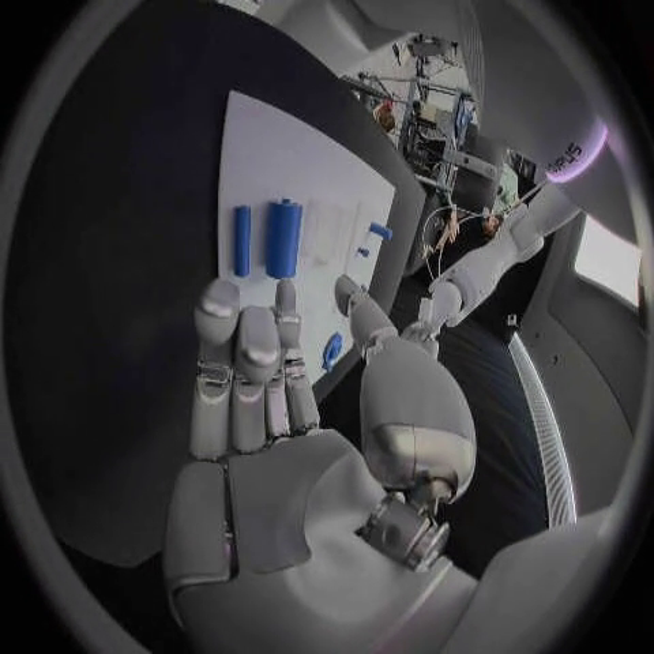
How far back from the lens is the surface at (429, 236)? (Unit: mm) about 1498 millimetres
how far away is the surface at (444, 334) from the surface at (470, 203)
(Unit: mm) about 1319 millimetres
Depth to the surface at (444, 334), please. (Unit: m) about 1.896 metres
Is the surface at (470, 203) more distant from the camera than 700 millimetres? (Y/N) Y
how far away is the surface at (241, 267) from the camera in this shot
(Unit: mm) about 146 millimetres
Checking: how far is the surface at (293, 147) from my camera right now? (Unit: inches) about 5.9 inches
